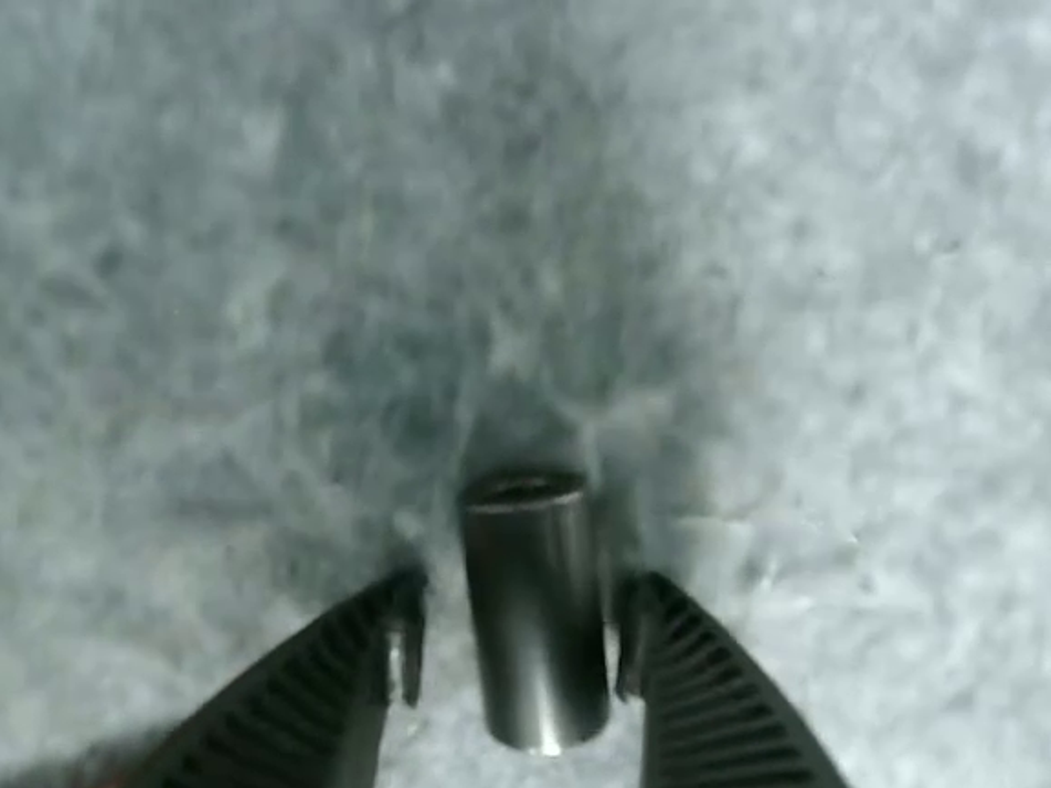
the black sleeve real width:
1.6cm.
